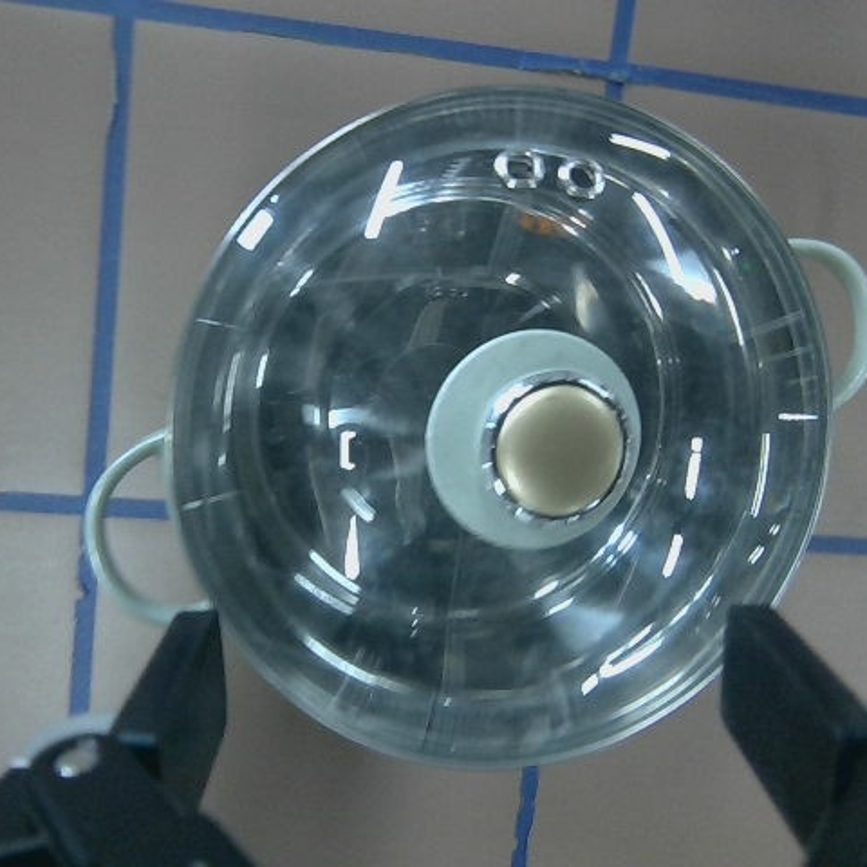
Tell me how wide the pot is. 22.8cm
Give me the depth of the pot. 24.1cm
